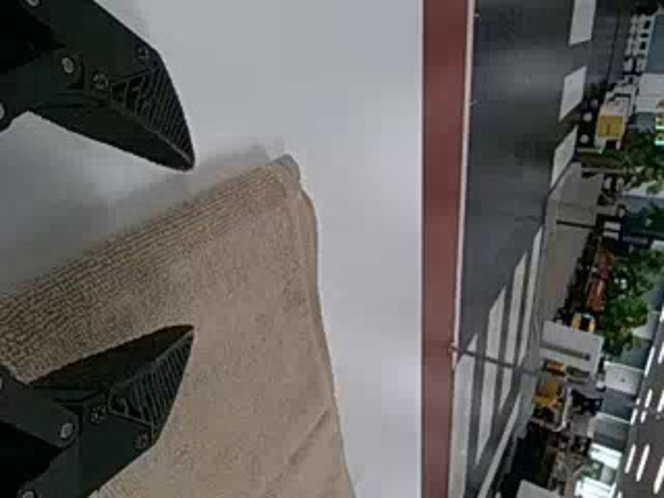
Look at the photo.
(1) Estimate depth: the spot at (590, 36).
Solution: ~649.9cm.
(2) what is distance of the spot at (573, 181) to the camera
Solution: ~731.5cm.
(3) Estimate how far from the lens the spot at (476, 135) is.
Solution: ~319.3cm.
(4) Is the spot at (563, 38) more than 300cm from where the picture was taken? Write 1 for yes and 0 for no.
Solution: 1
